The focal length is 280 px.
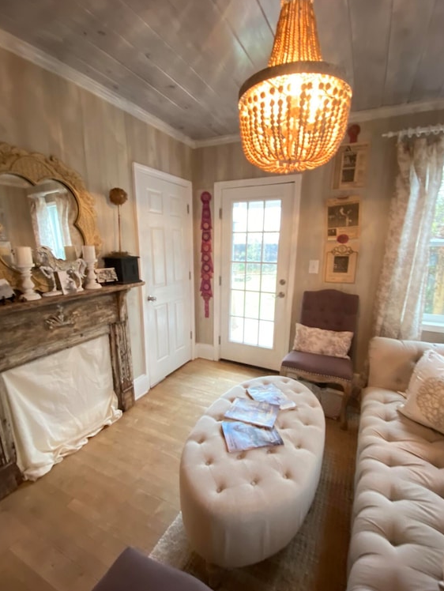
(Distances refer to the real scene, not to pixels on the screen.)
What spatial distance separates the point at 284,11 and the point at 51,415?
2.42 m

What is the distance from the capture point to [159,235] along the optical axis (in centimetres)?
274

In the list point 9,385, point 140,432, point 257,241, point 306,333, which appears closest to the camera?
point 9,385

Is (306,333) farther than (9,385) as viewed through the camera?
Yes

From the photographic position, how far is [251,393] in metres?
1.75

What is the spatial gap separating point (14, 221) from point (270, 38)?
1736 millimetres

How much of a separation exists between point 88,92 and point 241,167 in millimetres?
1462

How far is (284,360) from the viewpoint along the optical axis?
90.8 inches

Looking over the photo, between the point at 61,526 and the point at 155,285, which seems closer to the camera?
the point at 61,526

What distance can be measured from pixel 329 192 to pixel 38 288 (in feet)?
8.02

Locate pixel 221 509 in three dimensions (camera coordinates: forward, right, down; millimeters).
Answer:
(1014, -2, 805)

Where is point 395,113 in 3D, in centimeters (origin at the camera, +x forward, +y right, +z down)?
(231, 139, -145)

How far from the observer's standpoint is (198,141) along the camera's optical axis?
3082 millimetres

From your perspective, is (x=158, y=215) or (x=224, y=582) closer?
(x=224, y=582)

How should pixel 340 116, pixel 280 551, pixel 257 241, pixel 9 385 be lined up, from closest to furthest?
pixel 340 116
pixel 280 551
pixel 9 385
pixel 257 241

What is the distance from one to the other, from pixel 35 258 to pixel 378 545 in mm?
2140

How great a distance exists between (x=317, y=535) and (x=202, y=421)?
0.79 m

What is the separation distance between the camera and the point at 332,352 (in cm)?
240

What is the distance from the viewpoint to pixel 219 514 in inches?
39.7

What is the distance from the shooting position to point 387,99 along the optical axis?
2.21 metres

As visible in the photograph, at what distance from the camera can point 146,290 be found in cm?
265

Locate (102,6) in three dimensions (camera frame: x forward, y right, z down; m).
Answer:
(1.34, -0.55, -1.31)

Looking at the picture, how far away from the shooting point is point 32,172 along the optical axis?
5.48 feet
